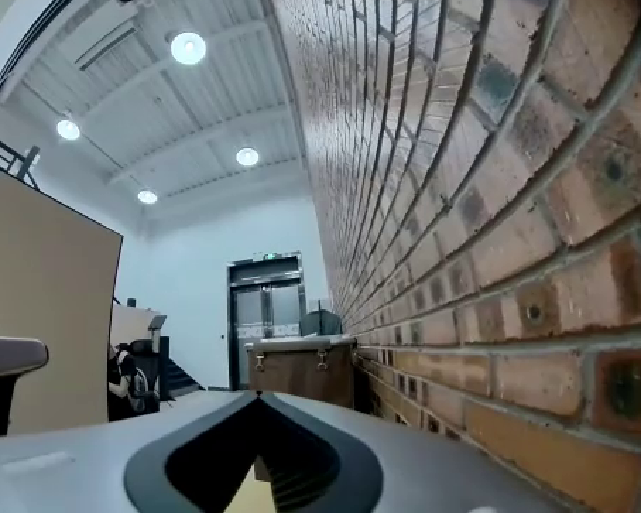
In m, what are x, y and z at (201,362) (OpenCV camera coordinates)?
(-2.902, 2.647, 4.307)

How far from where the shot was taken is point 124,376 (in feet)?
3.343

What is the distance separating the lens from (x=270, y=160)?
6.261 metres

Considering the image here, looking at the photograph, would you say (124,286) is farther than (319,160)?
Yes

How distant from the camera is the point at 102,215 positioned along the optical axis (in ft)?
13.350

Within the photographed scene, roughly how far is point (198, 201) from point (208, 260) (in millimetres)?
2302

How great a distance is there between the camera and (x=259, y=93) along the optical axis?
4.297 m

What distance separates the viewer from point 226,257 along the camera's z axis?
17.915ft

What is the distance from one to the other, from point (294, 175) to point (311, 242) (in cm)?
229.5

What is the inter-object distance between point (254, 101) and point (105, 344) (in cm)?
560.8

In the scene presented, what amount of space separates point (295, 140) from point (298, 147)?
206mm

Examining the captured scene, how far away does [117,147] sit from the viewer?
151.49 inches

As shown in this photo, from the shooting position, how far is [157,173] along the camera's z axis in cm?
521.2

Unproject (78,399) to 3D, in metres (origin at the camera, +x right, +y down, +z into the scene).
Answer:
(-1.207, 0.716, 0.479)

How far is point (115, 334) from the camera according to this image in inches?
90.65

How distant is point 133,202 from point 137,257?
78.13 inches

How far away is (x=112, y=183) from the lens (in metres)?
4.361

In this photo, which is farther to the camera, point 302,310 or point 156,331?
point 302,310

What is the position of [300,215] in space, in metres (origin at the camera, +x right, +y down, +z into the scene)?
(-0.537, -1.130, 5.864)

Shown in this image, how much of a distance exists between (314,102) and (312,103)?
0.098m

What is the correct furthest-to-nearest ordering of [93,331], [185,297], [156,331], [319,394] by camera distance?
[185,297] > [156,331] > [93,331] > [319,394]

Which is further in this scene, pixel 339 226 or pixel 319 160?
pixel 319 160

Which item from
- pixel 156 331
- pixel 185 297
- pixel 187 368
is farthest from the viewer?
pixel 185 297
